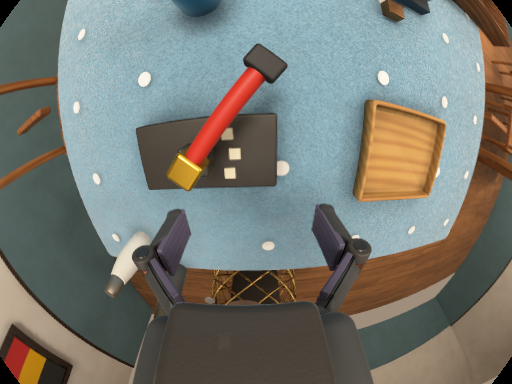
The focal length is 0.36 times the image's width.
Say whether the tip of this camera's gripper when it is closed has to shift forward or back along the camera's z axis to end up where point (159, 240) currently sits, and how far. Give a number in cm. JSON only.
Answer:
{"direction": "back", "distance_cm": 3.8}

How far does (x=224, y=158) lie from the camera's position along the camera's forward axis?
10.14 inches

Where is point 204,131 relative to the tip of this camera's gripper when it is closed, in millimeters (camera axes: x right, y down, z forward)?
(-47, -81, 37)

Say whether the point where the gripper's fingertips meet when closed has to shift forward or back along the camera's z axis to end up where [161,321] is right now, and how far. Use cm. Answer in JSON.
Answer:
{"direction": "back", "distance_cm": 9.2}

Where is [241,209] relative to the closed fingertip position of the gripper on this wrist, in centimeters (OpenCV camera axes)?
(-2.3, 1.1, 20.1)

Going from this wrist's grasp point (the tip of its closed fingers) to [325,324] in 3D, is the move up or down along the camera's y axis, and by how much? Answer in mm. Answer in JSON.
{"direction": "down", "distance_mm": 19}

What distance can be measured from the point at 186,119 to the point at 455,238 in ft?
11.446

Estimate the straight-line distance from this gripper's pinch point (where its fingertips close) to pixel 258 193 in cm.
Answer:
18.7

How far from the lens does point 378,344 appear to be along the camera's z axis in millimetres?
2147

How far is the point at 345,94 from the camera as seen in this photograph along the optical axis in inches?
9.42

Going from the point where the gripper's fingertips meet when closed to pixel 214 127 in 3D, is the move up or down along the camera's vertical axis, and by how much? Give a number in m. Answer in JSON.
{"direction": "up", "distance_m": 0.084}

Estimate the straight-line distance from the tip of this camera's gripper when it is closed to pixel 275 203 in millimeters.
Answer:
199

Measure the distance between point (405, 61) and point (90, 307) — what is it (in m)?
2.479

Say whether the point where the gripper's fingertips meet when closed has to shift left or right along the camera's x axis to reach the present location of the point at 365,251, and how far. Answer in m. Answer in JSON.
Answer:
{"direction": "right", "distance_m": 0.063}

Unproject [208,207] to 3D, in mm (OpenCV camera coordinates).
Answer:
(-89, 29, 334)

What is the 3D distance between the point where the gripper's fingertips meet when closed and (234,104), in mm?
108

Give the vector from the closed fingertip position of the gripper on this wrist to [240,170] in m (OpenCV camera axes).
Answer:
(-0.019, -0.053, 0.131)

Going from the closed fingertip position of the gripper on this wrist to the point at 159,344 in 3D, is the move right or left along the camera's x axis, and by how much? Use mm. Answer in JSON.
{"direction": "left", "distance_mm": 24}

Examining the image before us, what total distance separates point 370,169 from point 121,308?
2594mm

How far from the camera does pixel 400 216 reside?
348 mm
